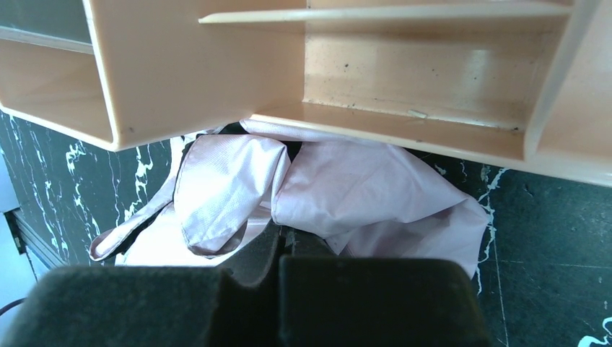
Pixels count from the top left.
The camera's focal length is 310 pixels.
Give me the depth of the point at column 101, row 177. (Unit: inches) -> 11.7
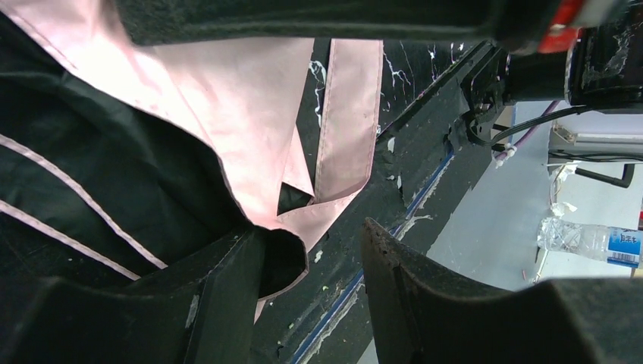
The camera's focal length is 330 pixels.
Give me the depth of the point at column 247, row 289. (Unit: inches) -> 4.4
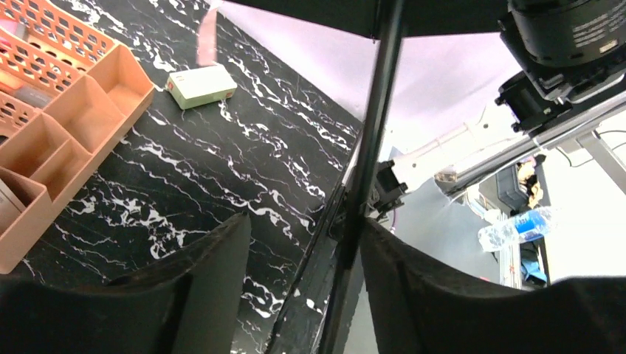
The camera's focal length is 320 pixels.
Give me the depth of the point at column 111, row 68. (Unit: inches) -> 19.1
